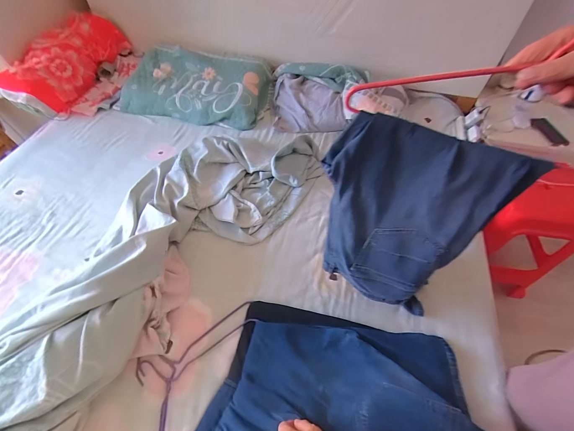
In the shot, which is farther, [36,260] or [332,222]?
[36,260]

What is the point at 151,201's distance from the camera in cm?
81.7

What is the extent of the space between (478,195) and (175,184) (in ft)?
2.680

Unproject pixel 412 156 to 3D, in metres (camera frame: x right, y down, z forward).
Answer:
(0.182, -0.085, 0.390)

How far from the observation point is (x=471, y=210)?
0.426 meters

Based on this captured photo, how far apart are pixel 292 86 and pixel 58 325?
1.071 metres

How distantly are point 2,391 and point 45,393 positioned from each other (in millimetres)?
84

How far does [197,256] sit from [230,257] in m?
0.096

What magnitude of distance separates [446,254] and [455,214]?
96mm

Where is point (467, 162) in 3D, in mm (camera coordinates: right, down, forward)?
(255, -75, 380)

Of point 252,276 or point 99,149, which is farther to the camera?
point 99,149

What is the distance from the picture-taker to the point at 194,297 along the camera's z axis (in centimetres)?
73.8

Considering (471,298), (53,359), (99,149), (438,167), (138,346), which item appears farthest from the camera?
(99,149)

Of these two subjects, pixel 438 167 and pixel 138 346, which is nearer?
pixel 438 167

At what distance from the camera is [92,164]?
0.994m

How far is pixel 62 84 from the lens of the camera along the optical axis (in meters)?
1.112

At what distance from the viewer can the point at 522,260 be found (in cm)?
99.2

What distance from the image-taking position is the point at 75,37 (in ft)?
3.713

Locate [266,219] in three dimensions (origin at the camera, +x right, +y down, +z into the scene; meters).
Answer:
(-0.064, 0.011, 0.852)

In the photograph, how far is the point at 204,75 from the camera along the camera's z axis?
113.3cm

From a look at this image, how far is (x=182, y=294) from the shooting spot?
2.416 ft

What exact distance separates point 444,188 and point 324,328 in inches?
17.42

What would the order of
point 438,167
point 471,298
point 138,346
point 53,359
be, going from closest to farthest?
point 438,167 < point 53,359 < point 138,346 < point 471,298
